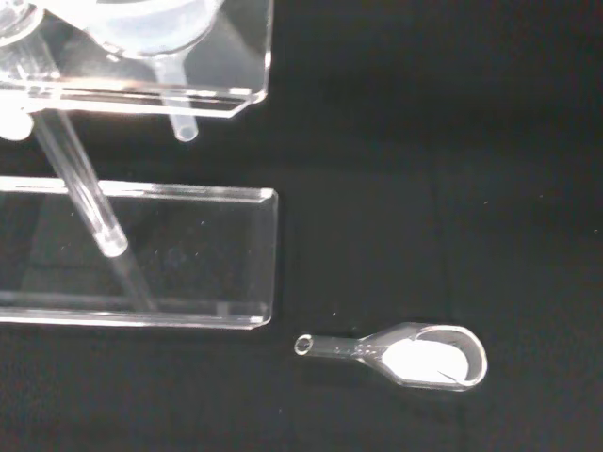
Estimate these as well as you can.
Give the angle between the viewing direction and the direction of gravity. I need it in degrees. Approx. 31 deg.
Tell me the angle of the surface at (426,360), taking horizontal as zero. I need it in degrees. Approx. 14 deg.
